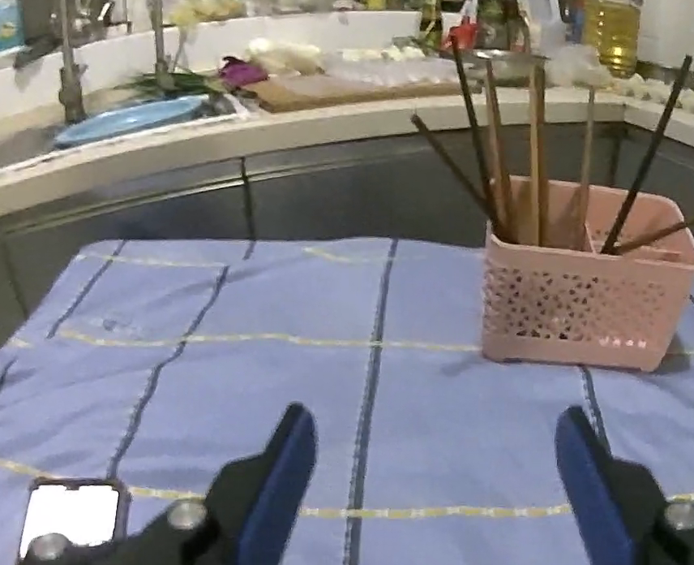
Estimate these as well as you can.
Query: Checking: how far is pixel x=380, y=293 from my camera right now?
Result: About 46.3 centimetres
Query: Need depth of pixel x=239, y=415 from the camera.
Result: About 33.6 centimetres
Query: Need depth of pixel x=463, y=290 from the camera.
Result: About 46.7 centimetres
